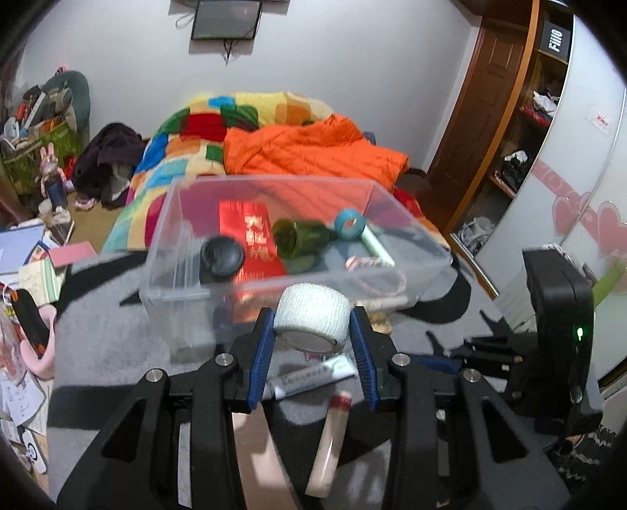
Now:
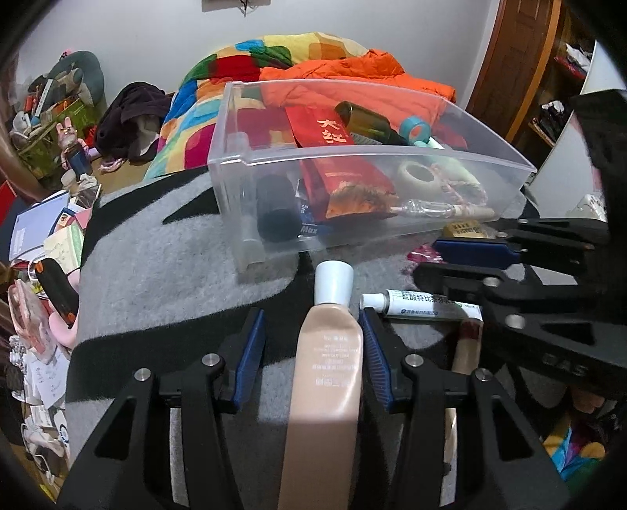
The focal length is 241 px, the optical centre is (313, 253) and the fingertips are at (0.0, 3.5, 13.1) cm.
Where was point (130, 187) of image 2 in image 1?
[96, 257]
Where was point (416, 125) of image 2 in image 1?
[351, 217]
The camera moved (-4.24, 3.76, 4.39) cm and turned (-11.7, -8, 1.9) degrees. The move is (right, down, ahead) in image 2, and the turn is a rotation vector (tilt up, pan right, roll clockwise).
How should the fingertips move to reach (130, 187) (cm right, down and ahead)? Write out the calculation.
Same point in image 1: (96, 257)
Lens distortion: too large to triangulate
Depth: about 18.2 cm
Right of the camera: about -18.3 cm
Down from the camera: about -6.5 cm
From the fingertips = (right, down, depth) - fingertips = (-18.3, -6.5, 18.2) - (0.0, 3.5, 13.1) = (-18.3, -10.0, 5.1) cm
Is that point where the fingertips would close? no
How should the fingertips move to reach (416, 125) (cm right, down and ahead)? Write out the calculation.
Same point in image 1: (351, 217)
Lens distortion: too large to triangulate
Depth: about 24.0 cm
Right of the camera: about 12.2 cm
Down from the camera: about -15.3 cm
From the fingertips = (right, down, depth) - fingertips = (12.2, -15.3, 24.0) - (0.0, 3.5, 13.1) = (12.2, -18.8, 10.9) cm
Is that point where the fingertips would close? no
